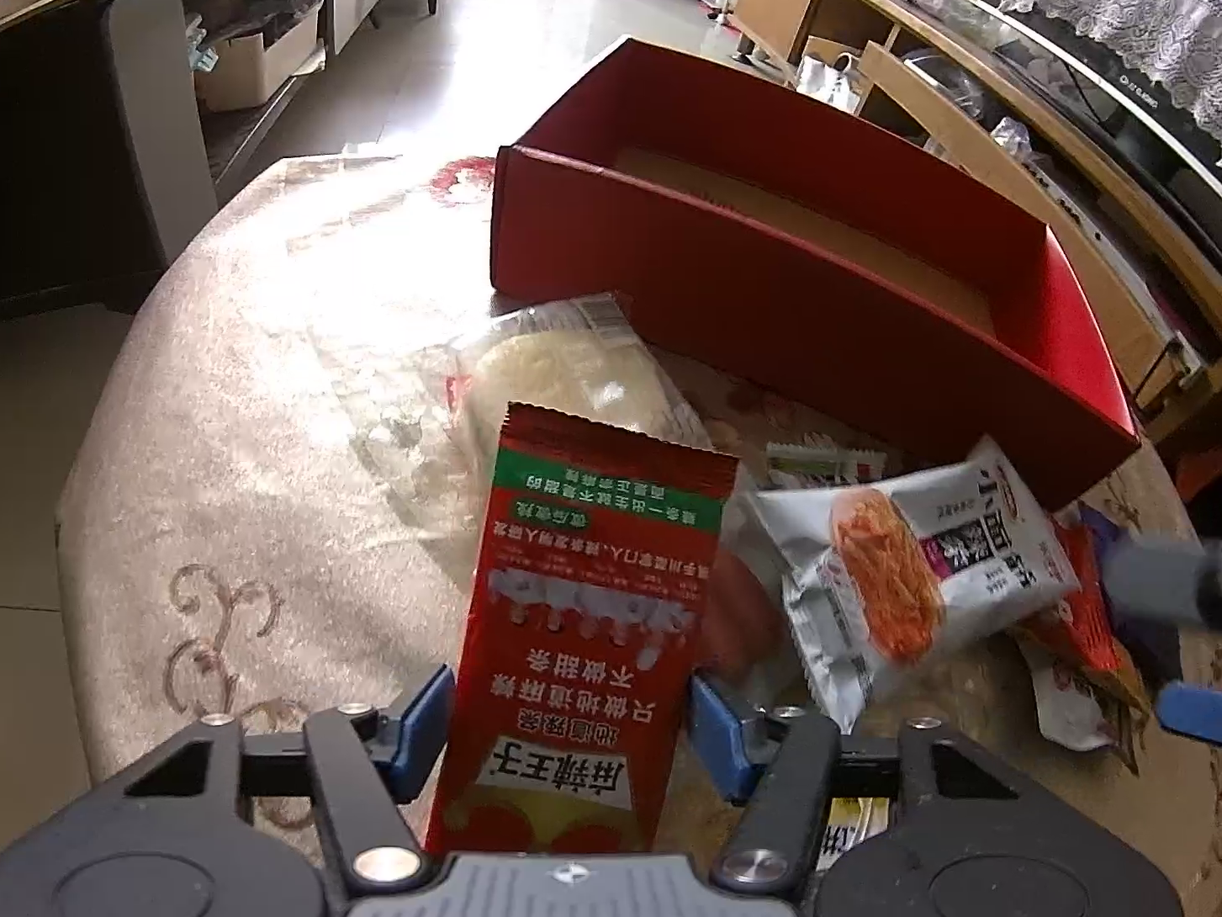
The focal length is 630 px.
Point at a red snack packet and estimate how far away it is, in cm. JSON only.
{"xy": [590, 606], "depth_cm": 12.4}
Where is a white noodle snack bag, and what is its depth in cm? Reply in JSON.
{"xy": [901, 571], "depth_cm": 14.9}
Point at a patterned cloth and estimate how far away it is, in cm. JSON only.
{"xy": [271, 453], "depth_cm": 19.1}
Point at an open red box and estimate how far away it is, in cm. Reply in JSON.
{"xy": [733, 251], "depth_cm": 18.9}
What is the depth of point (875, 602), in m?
0.145
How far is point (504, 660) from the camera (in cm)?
12.3
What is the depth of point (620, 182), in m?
0.180
